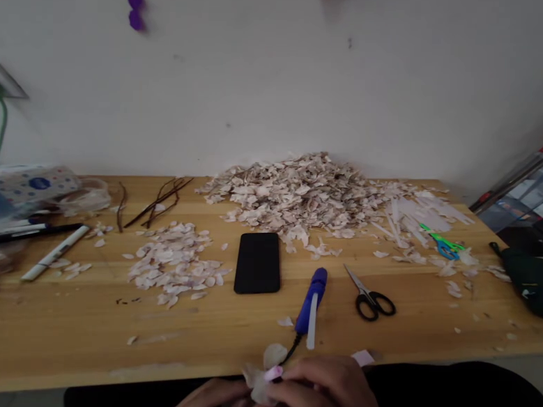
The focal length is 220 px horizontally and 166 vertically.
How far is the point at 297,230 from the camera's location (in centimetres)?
47.6

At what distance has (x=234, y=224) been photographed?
1.713 ft

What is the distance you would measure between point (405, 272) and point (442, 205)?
0.318 metres

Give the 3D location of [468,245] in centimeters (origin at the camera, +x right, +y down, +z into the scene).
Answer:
(44.9, 12.5, 44.4)

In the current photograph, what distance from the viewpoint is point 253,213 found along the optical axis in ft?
1.724

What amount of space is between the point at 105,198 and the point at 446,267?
0.793 metres

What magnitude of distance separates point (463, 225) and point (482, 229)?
1.73 inches

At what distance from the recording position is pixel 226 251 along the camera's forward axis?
1.501 ft

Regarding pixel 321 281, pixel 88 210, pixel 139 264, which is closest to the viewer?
pixel 321 281

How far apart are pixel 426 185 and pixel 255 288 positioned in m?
0.630

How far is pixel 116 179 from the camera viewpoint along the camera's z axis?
2.231 ft

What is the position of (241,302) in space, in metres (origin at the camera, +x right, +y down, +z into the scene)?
(-0.049, 0.221, 0.362)

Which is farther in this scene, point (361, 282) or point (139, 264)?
point (139, 264)

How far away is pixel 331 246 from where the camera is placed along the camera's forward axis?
0.449 metres

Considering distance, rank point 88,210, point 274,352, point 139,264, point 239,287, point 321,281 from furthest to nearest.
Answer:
1. point 88,210
2. point 139,264
3. point 239,287
4. point 321,281
5. point 274,352

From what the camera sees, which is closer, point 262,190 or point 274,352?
point 274,352

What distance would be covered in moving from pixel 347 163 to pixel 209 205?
402 mm

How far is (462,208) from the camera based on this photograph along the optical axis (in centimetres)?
55.4

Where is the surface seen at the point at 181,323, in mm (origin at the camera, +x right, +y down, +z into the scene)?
(-137, 247, 339)

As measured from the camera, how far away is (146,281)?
1.325 feet

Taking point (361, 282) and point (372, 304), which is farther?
point (361, 282)

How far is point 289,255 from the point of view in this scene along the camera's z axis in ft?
1.439

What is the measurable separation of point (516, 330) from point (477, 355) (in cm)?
9.3
